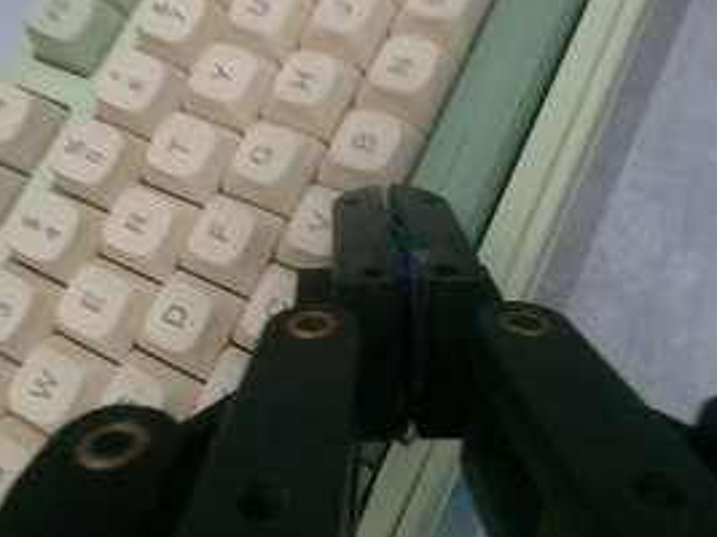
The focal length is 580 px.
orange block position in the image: orange block not visible
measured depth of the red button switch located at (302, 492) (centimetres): red button switch not found
